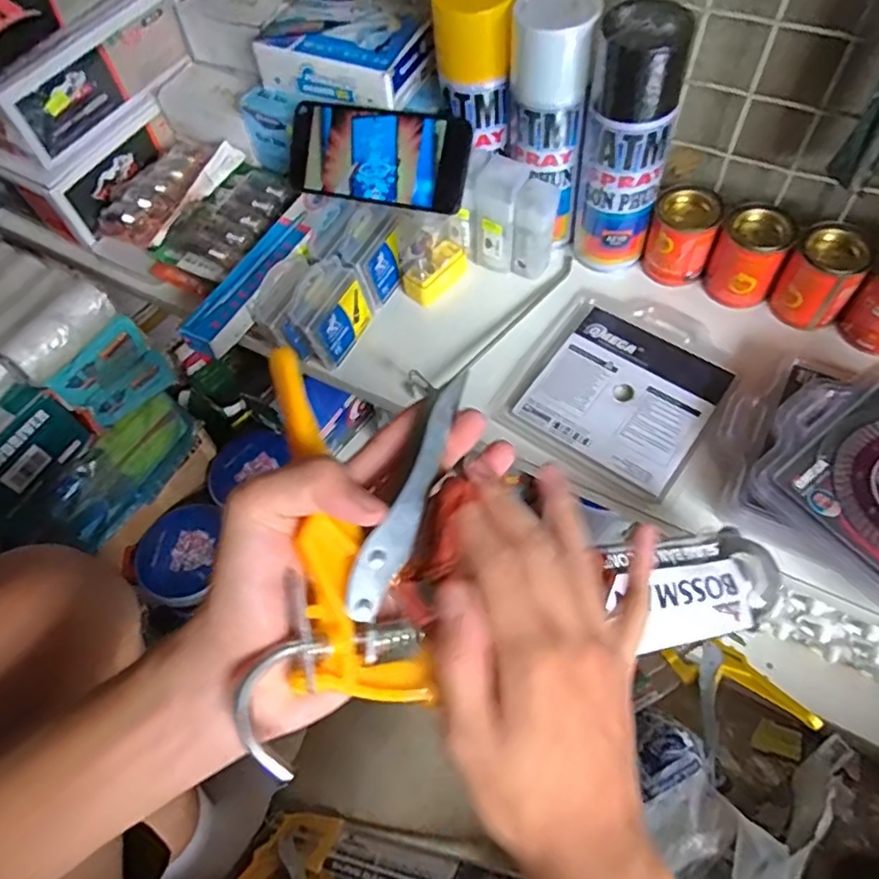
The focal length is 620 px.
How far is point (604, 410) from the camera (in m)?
0.503
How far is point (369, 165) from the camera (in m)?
0.521
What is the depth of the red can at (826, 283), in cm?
50.2
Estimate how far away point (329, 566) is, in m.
0.243
